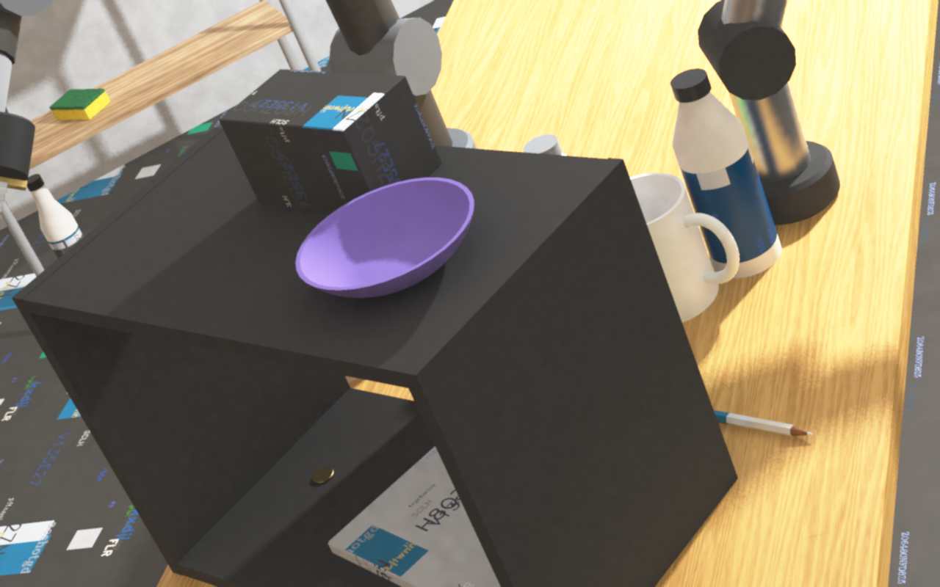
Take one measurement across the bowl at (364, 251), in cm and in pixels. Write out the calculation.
True size ≈ 11.7 cm
Edge pixels: (305, 281), (472, 197)
Size in the image = sqrt((472 - 305)^2 + (281 - 197)^2) = 187 px
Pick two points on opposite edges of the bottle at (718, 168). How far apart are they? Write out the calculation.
True size ≈ 18.2 cm
Edge pixels: (685, 70), (754, 274)
Size in the image = sqrt((754 - 685)^2 + (274 - 70)^2) = 215 px
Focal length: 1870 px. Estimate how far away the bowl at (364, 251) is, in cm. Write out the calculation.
Depth = focal length * true size / size in the image = 1870 * 11.7 / 187 = 117.0 cm
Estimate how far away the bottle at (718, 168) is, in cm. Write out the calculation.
Depth = focal length * true size / size in the image = 1870 * 18.2 / 215 = 158.3 cm
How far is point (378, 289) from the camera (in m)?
1.127
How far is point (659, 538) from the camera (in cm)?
127.0
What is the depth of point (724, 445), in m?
1.316
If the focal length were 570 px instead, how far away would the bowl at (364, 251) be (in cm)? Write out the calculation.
Depth = focal length * true size / size in the image = 570 * 11.7 / 187 = 35.7 cm
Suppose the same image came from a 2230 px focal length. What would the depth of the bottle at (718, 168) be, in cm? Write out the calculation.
Depth = focal length * true size / size in the image = 2230 * 18.2 / 215 = 188.8 cm
